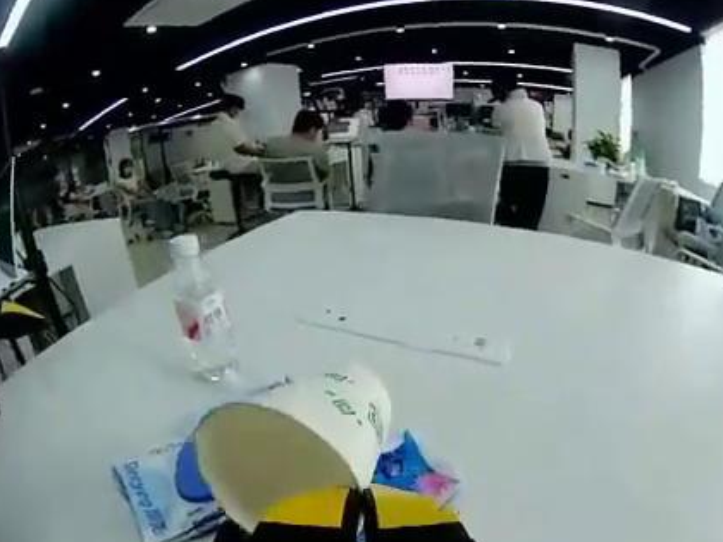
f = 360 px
Given the spot at pixel (488, 246) and the spot at pixel (339, 221), return the one closer to the camera. Answer in a sentence. -> The nearer one is the spot at pixel (488, 246).
Guess how far the spot at pixel (496, 418) is from the lens. (in cm) Tell me briefly. -> Looks like 33.7 centimetres.
depth from camera for the spot at pixel (458, 257)
(in cm) Tell me briefly. -> 75.9 centimetres or so.
